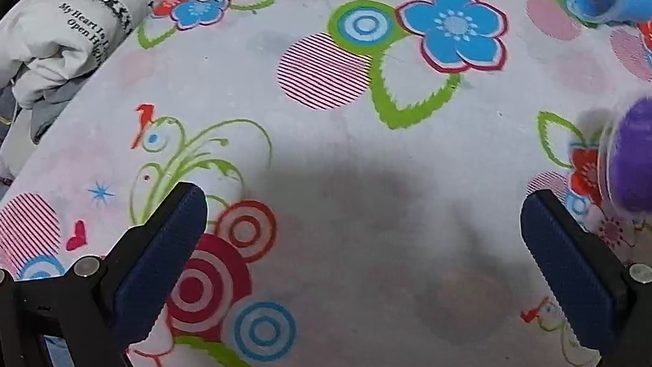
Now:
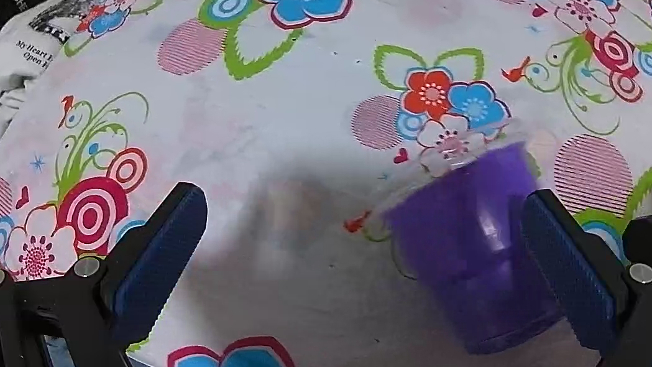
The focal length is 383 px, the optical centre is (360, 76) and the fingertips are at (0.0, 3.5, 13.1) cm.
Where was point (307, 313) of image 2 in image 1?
out of view
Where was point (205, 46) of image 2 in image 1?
[342, 75]
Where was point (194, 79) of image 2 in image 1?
[334, 118]
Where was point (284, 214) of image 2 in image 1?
[460, 303]
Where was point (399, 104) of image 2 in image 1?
[566, 183]
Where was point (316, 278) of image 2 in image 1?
out of view
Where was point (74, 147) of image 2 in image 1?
[159, 181]
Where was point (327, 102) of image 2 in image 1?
[500, 172]
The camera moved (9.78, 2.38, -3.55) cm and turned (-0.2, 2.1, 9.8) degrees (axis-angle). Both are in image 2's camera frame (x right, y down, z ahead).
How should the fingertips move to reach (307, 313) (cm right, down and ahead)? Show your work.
Same point in image 1: out of view, so can't triangulate
Depth ≈ 15.2 cm
Right of the camera ≈ -2.5 cm
Down from the camera ≈ 11.0 cm
From the fingertips = (right, down, depth) - fingertips = (-2.5, 11.0, 15.2) - (0.0, 3.5, 13.1) = (-2.5, 7.5, 2.1) cm
Between the fingers? no
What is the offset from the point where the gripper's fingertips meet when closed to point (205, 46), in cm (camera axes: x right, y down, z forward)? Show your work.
Same point in image 1: (342, 75)
Lens distortion: too large to triangulate
Depth ≈ 27.1 cm
Right of the camera ≈ -11.7 cm
Down from the camera ≈ -2.2 cm
From the fingertips = (right, down, depth) - fingertips = (-11.7, -2.2, 27.1) - (0.0, 3.5, 13.1) = (-11.7, -5.7, 14.0) cm
Between the fingers? no
